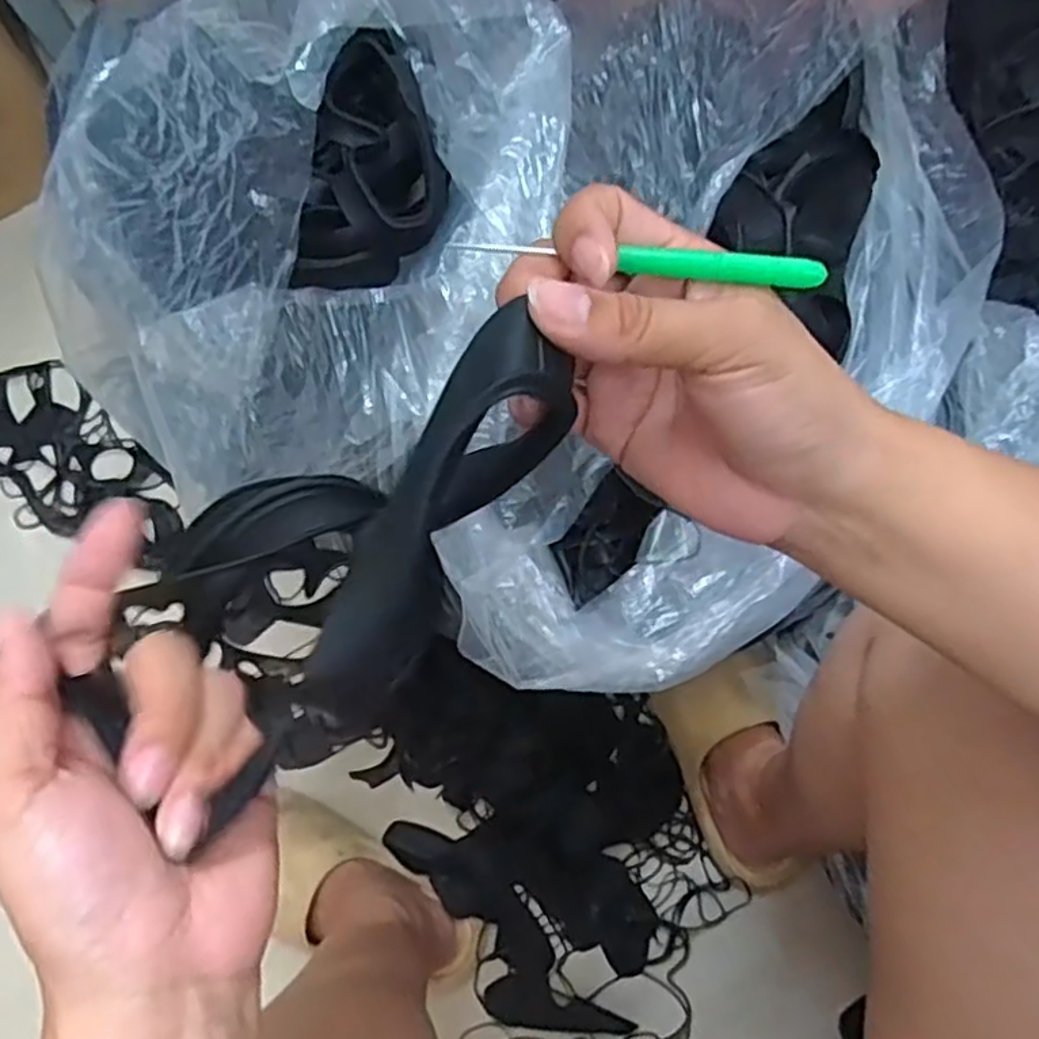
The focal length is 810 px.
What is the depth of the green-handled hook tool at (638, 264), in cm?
25.0
